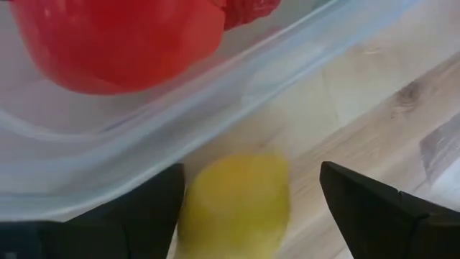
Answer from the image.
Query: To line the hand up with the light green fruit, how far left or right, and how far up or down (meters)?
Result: Left: 0.009 metres, down: 0.010 metres.
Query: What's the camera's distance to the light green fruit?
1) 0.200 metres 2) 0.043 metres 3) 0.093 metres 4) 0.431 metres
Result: 3
